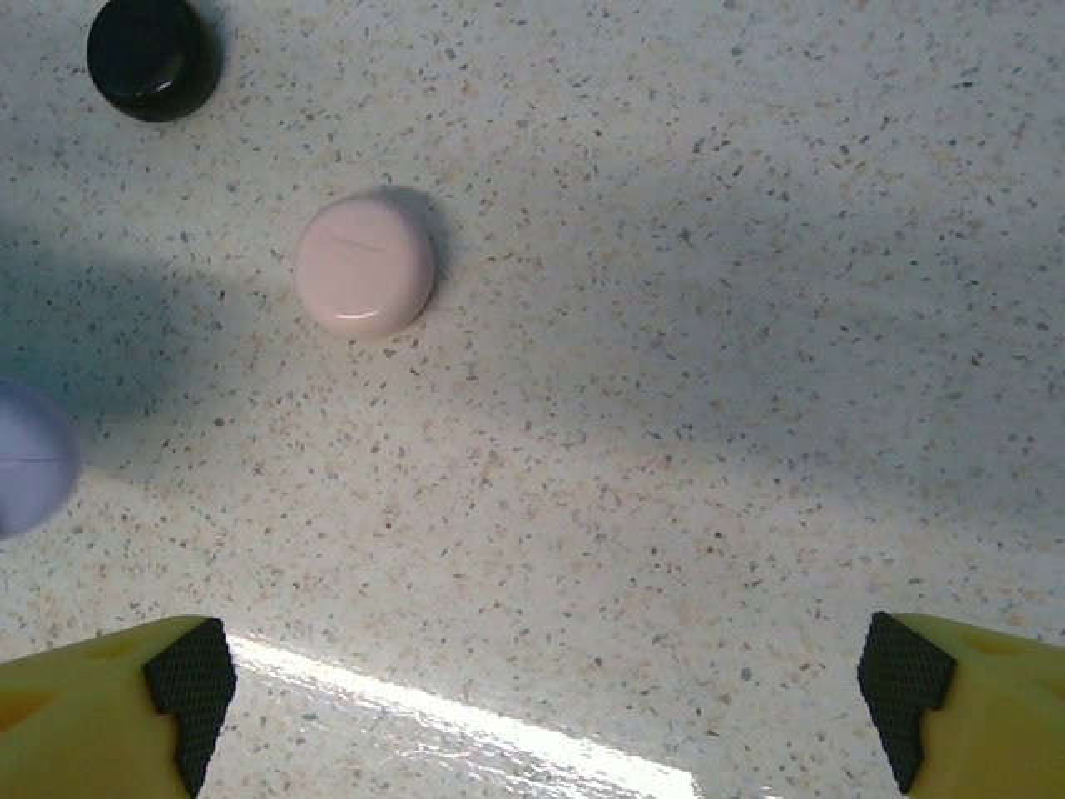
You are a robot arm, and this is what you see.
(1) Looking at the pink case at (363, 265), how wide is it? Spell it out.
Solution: Five centimetres
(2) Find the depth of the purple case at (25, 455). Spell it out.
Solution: Seventeen centimetres
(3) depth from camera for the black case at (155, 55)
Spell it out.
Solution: Twenty-four centimetres
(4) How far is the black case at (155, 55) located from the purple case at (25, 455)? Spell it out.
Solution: Sixteen centimetres
